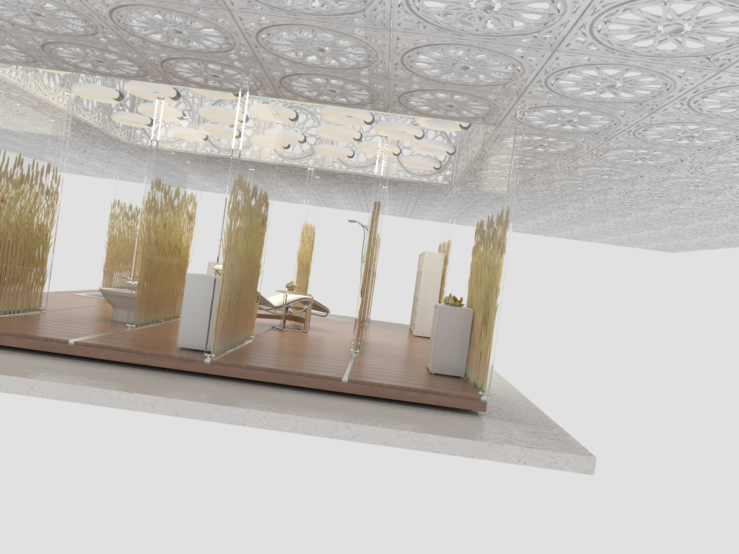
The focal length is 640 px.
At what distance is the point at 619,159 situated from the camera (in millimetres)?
8026

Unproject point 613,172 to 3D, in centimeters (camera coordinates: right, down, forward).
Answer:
(336, -144, 880)

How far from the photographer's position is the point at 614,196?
10.7 meters

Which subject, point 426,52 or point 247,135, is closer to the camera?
point 426,52

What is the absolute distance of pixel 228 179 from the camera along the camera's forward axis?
5788 mm

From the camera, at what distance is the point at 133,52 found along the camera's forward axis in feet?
20.5

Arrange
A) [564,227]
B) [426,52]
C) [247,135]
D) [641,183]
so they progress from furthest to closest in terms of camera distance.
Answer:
[564,227], [641,183], [247,135], [426,52]

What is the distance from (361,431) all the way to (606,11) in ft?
10.8

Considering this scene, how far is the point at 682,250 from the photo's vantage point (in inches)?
714

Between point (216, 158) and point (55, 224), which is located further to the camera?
point (216, 158)

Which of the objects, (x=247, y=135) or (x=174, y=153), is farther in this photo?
(x=174, y=153)

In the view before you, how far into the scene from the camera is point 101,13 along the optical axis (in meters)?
5.28

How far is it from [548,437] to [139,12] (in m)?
4.75

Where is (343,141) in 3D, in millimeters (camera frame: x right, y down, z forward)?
(-420, -2172, 10216)

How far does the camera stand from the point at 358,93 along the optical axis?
6623 millimetres

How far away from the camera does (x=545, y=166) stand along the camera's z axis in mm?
9072

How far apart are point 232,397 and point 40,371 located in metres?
1.56

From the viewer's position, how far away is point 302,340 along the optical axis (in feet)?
26.9

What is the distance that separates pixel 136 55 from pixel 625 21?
4.54 meters

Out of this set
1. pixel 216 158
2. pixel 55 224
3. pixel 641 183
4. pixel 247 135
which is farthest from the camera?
pixel 216 158

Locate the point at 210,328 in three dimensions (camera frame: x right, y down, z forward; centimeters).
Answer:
(-145, 47, 582)

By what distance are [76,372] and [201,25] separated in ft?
9.97

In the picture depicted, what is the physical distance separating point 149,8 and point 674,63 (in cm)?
402
